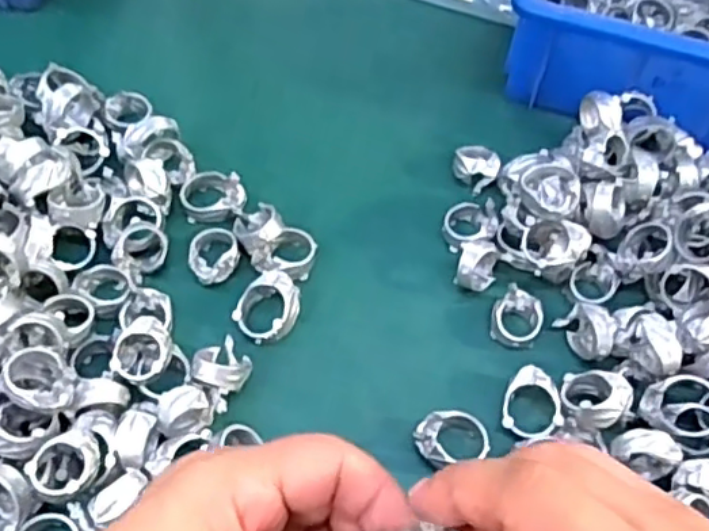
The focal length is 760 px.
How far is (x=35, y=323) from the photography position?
1.031 ft

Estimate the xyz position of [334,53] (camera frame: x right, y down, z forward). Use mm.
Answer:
(-12, -129, 463)

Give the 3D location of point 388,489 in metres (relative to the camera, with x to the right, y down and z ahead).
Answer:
(0.010, 0.067, 0.228)

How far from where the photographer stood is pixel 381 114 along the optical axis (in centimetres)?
43.2

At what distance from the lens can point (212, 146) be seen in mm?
408

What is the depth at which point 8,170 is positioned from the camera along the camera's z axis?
0.343 metres

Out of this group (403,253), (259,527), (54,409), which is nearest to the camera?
(259,527)

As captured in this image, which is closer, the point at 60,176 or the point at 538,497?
the point at 538,497

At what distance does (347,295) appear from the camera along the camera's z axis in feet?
1.182

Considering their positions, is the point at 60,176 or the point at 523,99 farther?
the point at 523,99

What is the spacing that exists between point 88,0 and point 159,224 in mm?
201

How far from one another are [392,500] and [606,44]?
268 millimetres

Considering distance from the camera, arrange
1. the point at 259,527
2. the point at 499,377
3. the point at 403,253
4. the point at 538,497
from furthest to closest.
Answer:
the point at 403,253 > the point at 499,377 > the point at 259,527 > the point at 538,497

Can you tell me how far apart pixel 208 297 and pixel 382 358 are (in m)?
0.088

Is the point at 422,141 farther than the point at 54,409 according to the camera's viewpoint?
Yes

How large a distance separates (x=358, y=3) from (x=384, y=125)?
4.16 inches

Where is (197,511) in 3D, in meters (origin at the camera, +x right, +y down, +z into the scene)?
(-0.042, 0.066, 0.204)

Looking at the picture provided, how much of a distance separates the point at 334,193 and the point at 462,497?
0.733ft

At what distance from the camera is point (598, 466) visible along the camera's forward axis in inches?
8.25

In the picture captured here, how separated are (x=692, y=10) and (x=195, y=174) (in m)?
0.309

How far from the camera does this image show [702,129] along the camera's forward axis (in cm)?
40.7

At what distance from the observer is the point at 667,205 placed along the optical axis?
1.190 feet

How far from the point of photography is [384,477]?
0.752 ft
